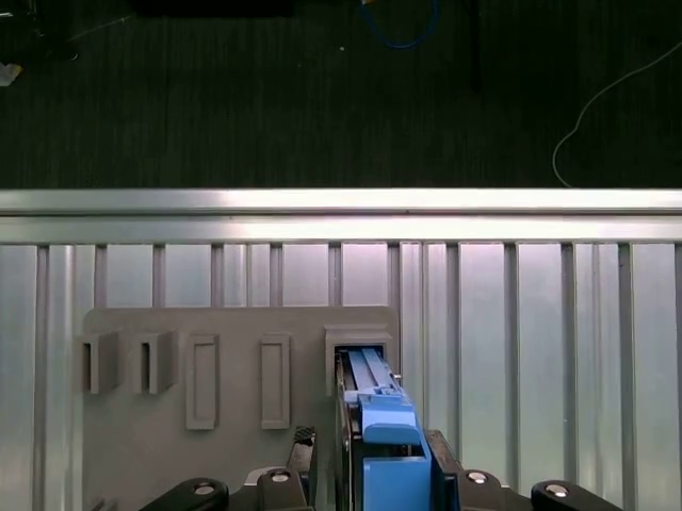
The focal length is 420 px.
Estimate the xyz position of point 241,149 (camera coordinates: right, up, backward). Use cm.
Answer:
(-26.0, 28.9, -109.3)

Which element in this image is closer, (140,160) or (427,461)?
(427,461)

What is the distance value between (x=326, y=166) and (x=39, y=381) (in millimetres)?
893

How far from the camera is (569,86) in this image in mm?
1127

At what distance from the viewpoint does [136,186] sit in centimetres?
109.1

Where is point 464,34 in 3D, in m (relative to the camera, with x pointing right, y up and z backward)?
(0.330, 0.609, -1.124)

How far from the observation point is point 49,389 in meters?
0.279

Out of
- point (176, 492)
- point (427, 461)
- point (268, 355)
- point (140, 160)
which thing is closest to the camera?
point (176, 492)

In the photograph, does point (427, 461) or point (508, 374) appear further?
point (508, 374)

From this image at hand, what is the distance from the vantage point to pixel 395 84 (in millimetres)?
1113

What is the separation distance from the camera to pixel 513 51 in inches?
44.31

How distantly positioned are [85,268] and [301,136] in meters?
0.883

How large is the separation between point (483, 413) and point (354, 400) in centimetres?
16.7

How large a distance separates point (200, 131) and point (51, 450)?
0.956 meters

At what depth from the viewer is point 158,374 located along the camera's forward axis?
0.831 feet

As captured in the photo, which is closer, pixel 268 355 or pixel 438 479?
pixel 438 479

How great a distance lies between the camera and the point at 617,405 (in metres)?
0.284

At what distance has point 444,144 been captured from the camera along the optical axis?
1106 millimetres

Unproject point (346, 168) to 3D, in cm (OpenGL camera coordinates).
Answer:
(1.4, 23.9, -109.6)

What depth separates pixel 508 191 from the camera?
0.286 metres

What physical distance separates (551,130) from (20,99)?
1.412m

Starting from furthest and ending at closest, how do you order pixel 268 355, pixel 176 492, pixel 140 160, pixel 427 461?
pixel 140 160
pixel 268 355
pixel 427 461
pixel 176 492

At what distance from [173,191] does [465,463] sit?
0.884ft
